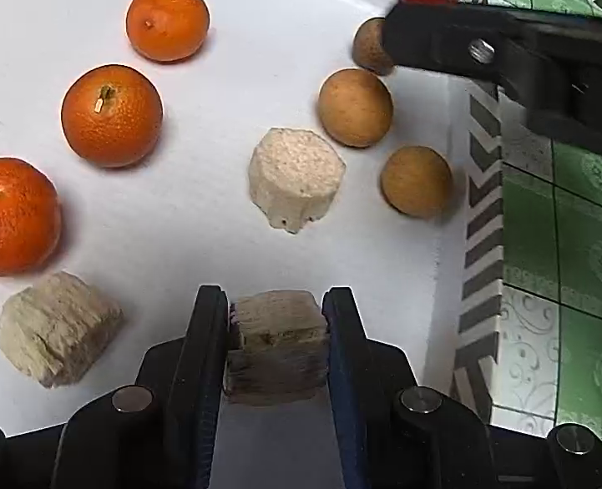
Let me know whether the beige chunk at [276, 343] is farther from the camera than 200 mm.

no

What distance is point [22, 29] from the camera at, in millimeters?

168 mm

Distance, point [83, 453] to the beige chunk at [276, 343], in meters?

0.052 m

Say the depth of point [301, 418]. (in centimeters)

13.6 cm

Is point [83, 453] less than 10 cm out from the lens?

yes

